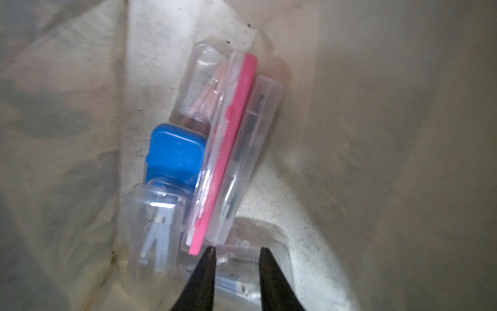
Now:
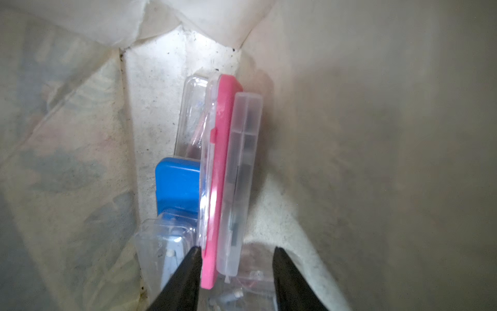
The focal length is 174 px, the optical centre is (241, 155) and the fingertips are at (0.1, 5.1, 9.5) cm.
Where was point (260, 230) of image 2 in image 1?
[249, 206]
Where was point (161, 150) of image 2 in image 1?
[154, 114]
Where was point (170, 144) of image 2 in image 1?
[165, 110]
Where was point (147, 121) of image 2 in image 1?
[144, 79]
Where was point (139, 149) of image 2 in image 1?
[130, 108]
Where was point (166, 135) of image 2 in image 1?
[162, 99]
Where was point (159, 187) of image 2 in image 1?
[152, 152]
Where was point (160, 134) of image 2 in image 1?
[155, 96]
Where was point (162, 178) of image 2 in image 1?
[157, 145]
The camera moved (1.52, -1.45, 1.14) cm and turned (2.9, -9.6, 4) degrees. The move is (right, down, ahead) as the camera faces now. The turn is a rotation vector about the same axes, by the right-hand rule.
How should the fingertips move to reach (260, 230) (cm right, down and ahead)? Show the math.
Same point in image 1: (249, 206)
Lens distortion: small, but non-square pixels can throw off triangulation
Estimated depth ≈ 13.1 cm
Right of the camera ≈ 1.5 cm
Down from the camera ≈ 5.2 cm
Offset = (right, down, depth) − fingertips = (1.5, 5.2, 13.1) − (0.1, 5.1, 9.5) = (1.4, 0.1, 3.6) cm
Is that point where the fingertips would close? no
